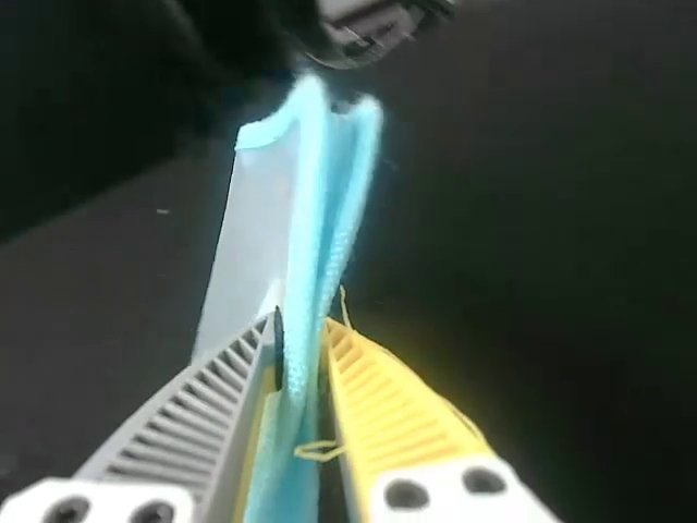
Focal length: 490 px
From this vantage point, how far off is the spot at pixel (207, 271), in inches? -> Around 13.8in.
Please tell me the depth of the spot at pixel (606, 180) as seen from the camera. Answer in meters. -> I'd estimate 0.308m.
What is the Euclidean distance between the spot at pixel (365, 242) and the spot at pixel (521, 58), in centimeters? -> Best guess: 20.6cm.
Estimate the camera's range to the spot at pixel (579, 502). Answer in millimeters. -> 213mm from the camera.
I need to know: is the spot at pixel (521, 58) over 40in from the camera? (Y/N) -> N
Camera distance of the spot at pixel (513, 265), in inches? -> About 11.4in from the camera.
